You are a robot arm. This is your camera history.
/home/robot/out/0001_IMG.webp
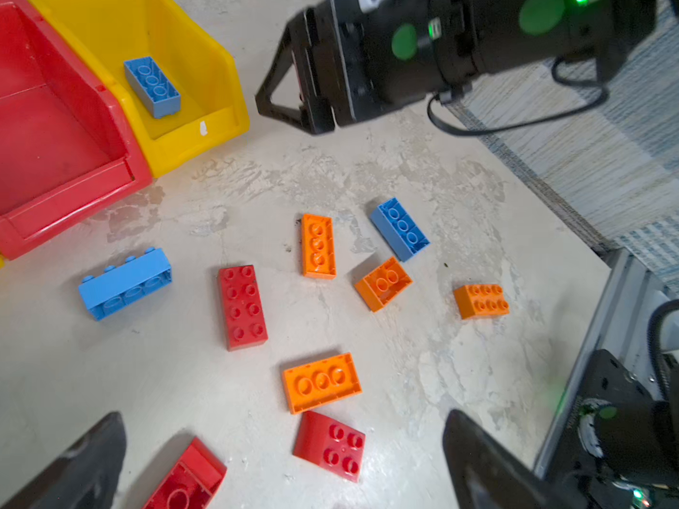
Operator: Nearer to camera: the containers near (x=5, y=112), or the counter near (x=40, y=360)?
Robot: the counter
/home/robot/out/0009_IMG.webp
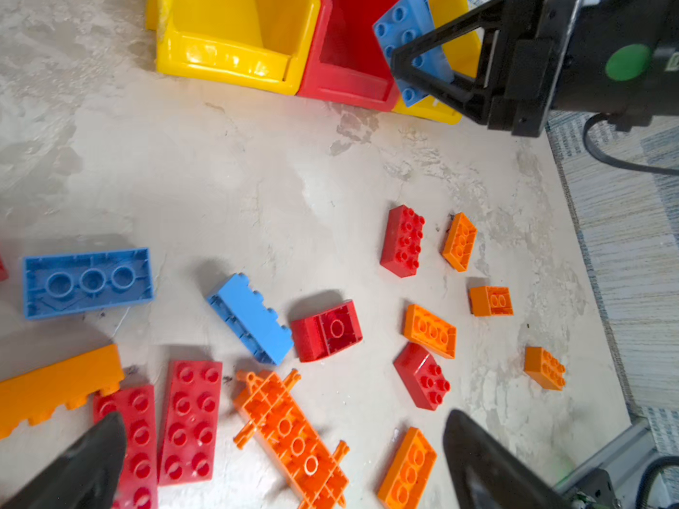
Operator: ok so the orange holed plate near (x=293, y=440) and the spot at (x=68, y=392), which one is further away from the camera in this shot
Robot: the orange holed plate near (x=293, y=440)
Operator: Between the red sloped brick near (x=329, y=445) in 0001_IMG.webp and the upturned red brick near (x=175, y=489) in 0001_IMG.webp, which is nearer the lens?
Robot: the upturned red brick
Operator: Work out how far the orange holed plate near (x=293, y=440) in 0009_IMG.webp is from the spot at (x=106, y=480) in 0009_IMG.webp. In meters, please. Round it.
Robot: about 0.16 m
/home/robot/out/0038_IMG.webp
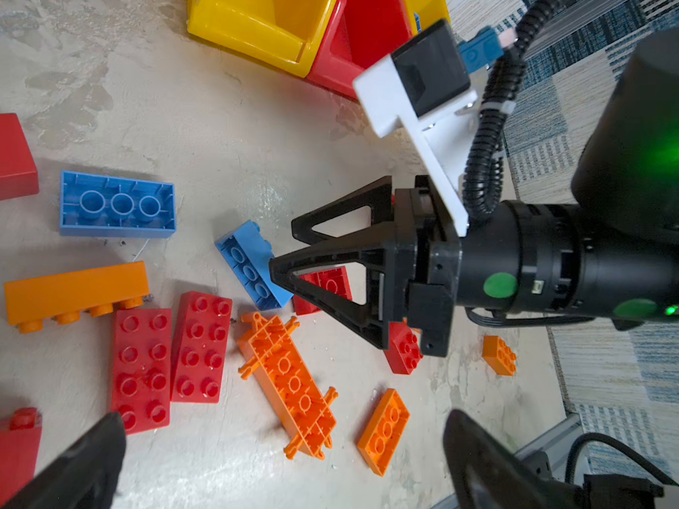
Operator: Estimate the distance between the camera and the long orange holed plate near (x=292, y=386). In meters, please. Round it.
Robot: about 0.24 m
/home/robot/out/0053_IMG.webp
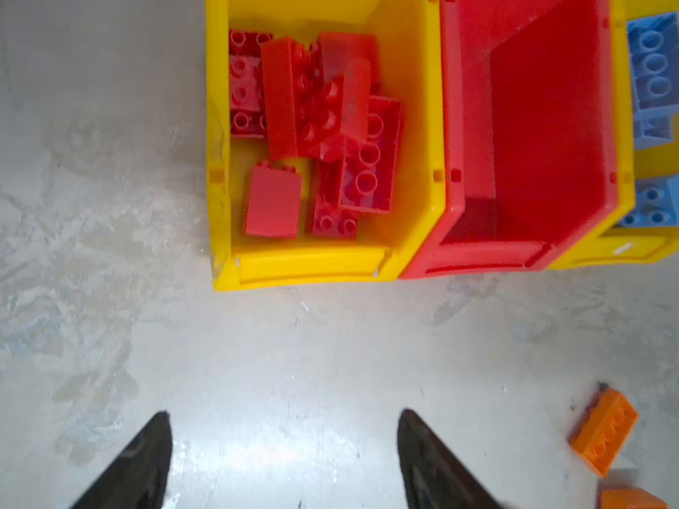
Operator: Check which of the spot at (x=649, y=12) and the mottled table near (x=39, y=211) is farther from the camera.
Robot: the spot at (x=649, y=12)
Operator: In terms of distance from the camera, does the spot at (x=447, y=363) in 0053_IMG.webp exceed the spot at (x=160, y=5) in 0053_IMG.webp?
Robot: yes
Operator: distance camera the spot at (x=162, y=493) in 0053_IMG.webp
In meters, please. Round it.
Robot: about 0.07 m
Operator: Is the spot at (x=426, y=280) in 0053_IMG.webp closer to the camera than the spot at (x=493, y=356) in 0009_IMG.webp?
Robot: yes
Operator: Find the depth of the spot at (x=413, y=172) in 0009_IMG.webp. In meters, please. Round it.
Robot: about 0.40 m
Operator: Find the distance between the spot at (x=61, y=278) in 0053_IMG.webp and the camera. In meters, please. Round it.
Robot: about 0.17 m
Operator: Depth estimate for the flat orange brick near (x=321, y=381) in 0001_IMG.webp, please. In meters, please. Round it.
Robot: about 0.28 m
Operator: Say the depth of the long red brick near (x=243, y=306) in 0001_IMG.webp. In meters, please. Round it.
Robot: about 0.26 m
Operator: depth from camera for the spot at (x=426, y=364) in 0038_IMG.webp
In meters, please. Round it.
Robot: about 0.40 m
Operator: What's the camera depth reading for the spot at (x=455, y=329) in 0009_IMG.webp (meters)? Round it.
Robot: about 0.36 m
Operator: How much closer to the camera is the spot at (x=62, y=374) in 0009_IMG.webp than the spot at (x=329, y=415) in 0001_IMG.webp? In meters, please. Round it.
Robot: 0.13 m
